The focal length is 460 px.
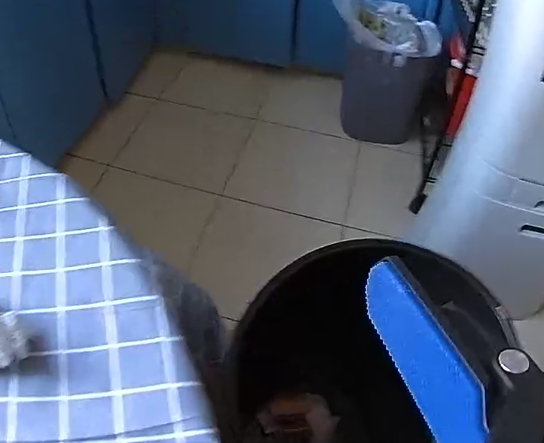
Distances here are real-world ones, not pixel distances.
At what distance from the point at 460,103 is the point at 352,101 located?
39.5cm

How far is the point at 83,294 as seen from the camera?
0.232 m

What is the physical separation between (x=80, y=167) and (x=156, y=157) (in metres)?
0.200

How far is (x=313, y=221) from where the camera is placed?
1.055 m

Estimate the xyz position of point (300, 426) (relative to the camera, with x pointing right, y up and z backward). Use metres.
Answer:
(0.041, -0.229, -0.478)

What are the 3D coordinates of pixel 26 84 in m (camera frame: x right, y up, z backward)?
(-0.510, 0.278, -0.831)

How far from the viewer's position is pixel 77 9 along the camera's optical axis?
924 millimetres

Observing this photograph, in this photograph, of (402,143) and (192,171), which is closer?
(192,171)

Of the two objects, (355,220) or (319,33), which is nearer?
(355,220)

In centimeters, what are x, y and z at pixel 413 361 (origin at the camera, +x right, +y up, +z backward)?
(3.2, -3.1, -9.6)

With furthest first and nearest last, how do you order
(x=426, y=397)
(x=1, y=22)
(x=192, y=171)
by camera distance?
1. (x=192, y=171)
2. (x=1, y=22)
3. (x=426, y=397)

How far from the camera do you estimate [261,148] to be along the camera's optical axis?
1190 millimetres

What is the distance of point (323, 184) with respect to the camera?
3.707 feet

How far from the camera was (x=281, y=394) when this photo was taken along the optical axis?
492 mm

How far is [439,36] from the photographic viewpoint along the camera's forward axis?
1.024m

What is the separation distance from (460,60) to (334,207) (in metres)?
0.445

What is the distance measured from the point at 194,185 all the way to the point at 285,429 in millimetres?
723

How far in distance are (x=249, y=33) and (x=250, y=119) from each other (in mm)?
287

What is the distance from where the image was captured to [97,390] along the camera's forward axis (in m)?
0.201

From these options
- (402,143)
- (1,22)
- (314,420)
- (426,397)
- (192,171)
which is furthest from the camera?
(402,143)

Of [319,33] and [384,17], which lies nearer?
[384,17]

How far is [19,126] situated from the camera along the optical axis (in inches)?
33.46

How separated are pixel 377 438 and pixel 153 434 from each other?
0.355 m
